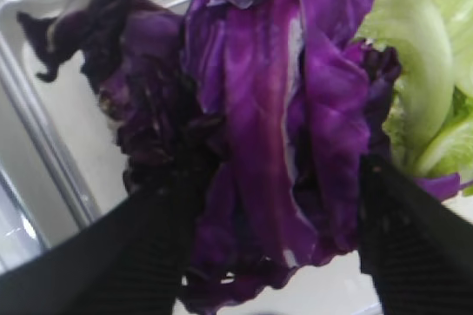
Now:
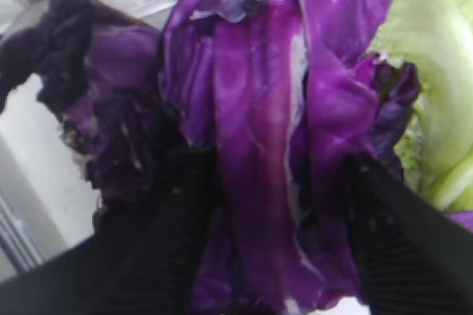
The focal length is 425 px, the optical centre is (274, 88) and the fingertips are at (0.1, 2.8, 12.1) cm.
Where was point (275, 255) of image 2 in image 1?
[273, 208]
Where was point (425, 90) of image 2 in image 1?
[405, 72]
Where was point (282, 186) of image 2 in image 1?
[279, 146]
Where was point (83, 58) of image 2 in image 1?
[120, 37]
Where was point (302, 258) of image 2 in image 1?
[297, 211]
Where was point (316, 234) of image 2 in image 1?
[317, 199]
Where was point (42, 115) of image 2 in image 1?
[82, 87]
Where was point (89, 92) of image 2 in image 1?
[123, 66]
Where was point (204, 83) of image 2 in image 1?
[217, 59]
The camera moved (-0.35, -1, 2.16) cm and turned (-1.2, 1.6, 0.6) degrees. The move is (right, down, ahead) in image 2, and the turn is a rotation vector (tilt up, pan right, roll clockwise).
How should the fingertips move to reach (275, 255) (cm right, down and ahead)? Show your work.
Match in image 1: (273, 208)
Lens distortion: small
Without the rotation = (273, 208) rotated by (1.2, -1.6, -0.6) degrees = (262, 199)
Disparity in y = 199 − 255 = -56 px
Pixels from centre = 199 − 88 = 111 px
Depth = (focal length × move down − pixels from centre × move ahead) / disparity = (425 × (-1) − 111 × 2.16) / (-56) = (-425 − 239.76) / (-56) = -664.76 / (-56) = 11.9 cm
Right of the camera = (x − centre x) × depth / focal length = (275 − 274) × 11.9 / 425 = 0.0 cm
Down from the camera = (y − centre y) × depth / focal length = (255 − 88) × 11.9 / 425 = 4.7 cm
From the fingertips = (right, down, depth) − fingertips = (0.0, 4.7, 11.9) − (0.1, 2.8, 12.1) = (-0.1, 1.9, -0.2) cm
Between the fingers? maybe
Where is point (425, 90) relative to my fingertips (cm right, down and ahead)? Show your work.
Match in image 1: (405, 72)
Lens distortion: small
Without the rotation = (405, 72) rotated by (1.2, -1.6, -0.6) degrees = (392, 62)
Disparity in x = 392 − 425 = -33 px
Pixels from centre = 392 − 274 = 118 px
Depth = (focal length × move right − pixels from centre × move ahead) / disparity = (425 × (-0.35) − 118 × 2.16) / (-33) = (-148.75 − 254.88) / (-33) = -403.63 / (-33) = 12.2 cm
Right of the camera = (x − centre x) × depth / focal length = (425 − 274) × 12.2 / 425 = 4.3 cm
Down from the camera = (y − centre y) × depth / focal length = (90 − 88) × 12.2 / 425 = 0.1 cm
From the fingertips = (right, down, depth) − fingertips = (4.3, 0.1, 12.2) − (0.1, 2.8, 12.1) = (4.2, -2.7, 0.1) cm
Between the fingers? no
